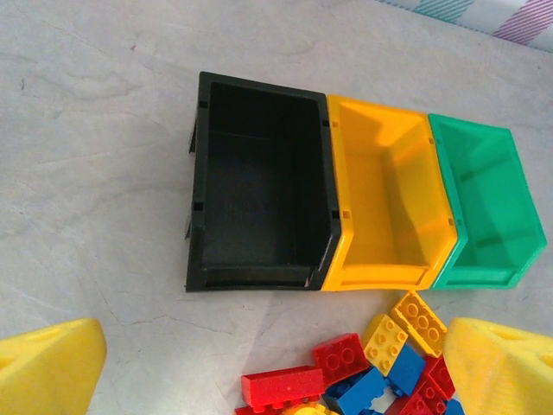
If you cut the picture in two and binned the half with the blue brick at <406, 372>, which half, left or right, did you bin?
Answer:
right
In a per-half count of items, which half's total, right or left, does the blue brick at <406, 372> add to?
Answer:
right
